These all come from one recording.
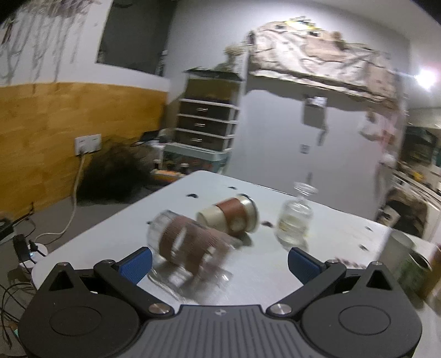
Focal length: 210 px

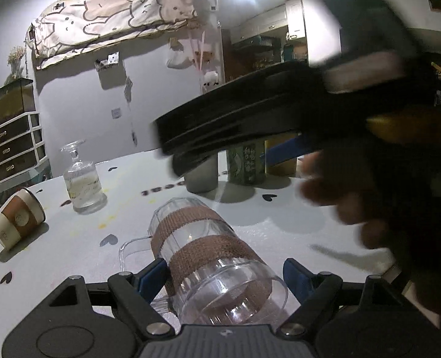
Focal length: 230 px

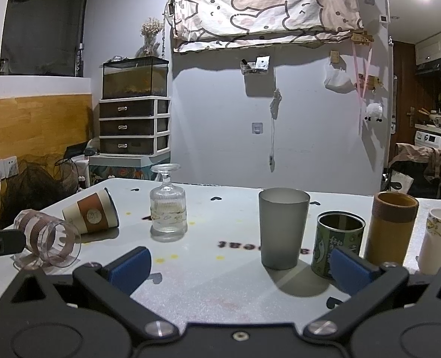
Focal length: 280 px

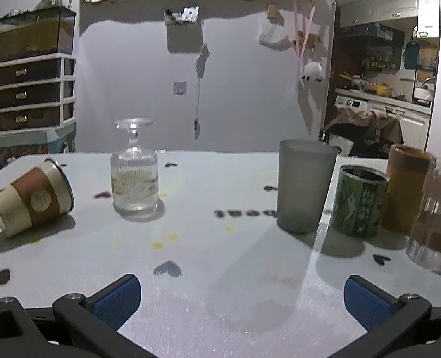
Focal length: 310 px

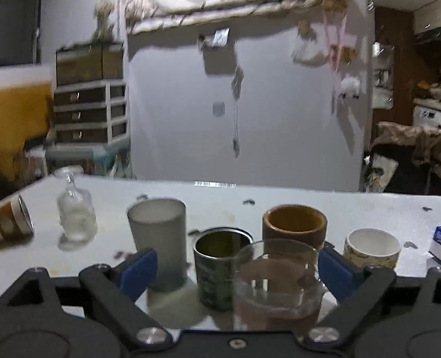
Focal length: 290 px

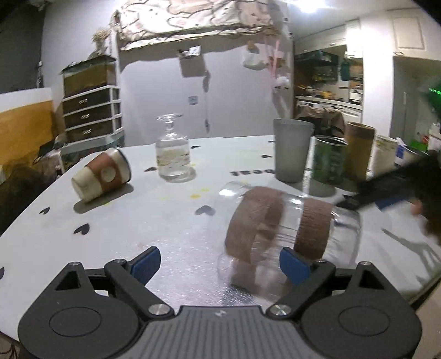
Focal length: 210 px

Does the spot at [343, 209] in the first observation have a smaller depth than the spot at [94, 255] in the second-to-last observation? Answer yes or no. no
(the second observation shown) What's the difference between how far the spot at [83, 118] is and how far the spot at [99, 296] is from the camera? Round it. roughly 101 cm
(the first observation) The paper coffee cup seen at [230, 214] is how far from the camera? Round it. roughly 38 cm
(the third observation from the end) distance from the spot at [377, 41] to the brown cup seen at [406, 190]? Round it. roughly 316 cm
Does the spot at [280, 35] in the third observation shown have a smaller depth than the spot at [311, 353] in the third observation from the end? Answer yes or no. no
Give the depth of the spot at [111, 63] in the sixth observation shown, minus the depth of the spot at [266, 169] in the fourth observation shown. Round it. 24 cm
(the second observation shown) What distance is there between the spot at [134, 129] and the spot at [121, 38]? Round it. roughly 56 cm
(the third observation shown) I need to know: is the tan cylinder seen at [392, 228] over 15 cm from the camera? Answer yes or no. yes
